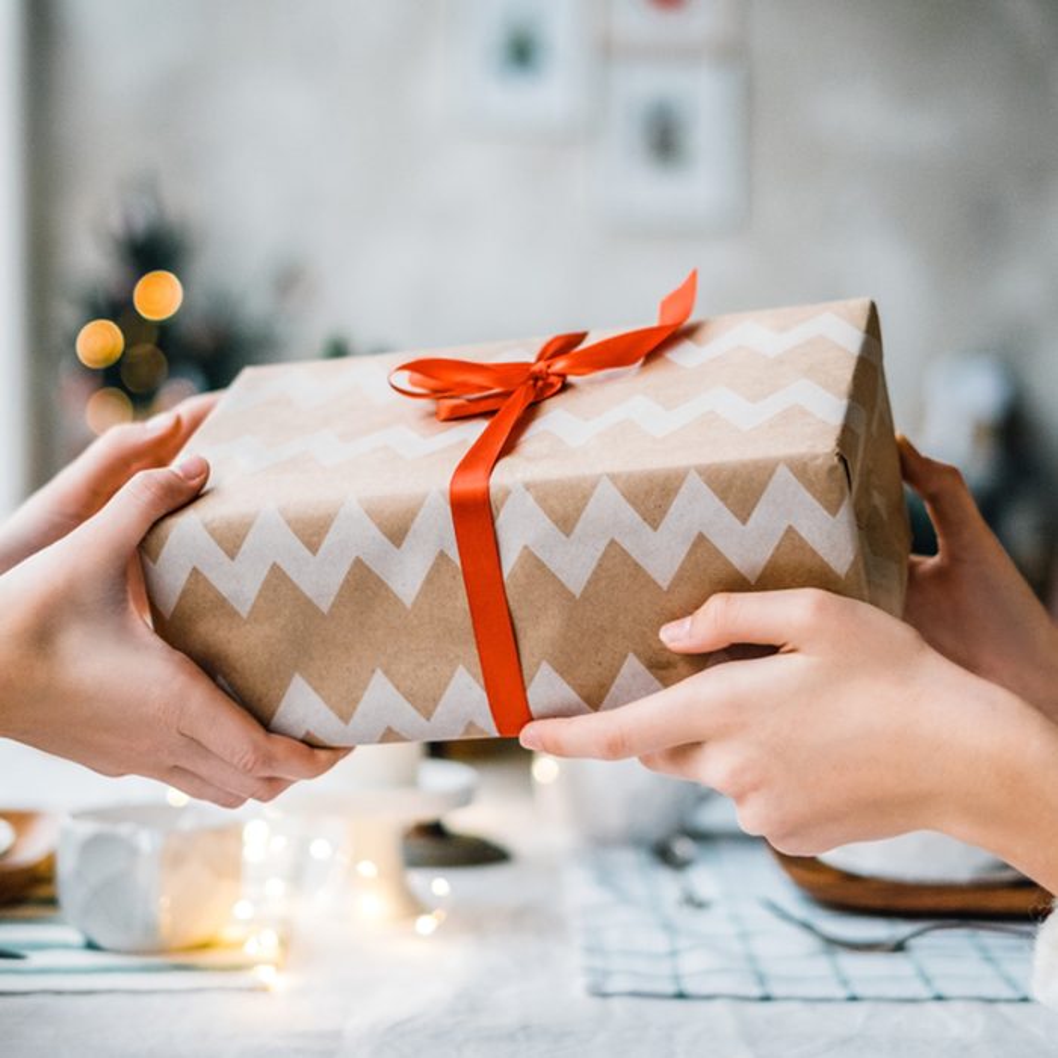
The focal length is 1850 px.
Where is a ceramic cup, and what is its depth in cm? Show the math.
Pixel: (150, 875)
Edges: (59, 880), (241, 871)
Size in the image = sqrt((241 - 59)^2 + (880 - 871)^2) = 182 px
True size: about 11.3 cm
Distance from the camera = focal length * true size / size in the image = 1850 * 11.3 / 182 = 114.9 cm
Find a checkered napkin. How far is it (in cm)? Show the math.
Pixel: (762, 940)
Edges: (572, 909), (1025, 977)
Size in the image = sqrt((1025 - 572)^2 + (977 - 909)^2) = 458 px
True size: about 29.4 cm
Distance from the camera = focal length * true size / size in the image = 1850 * 29.4 / 458 = 118.8 cm
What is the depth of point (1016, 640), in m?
1.20
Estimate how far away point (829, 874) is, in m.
1.24
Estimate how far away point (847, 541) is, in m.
0.94
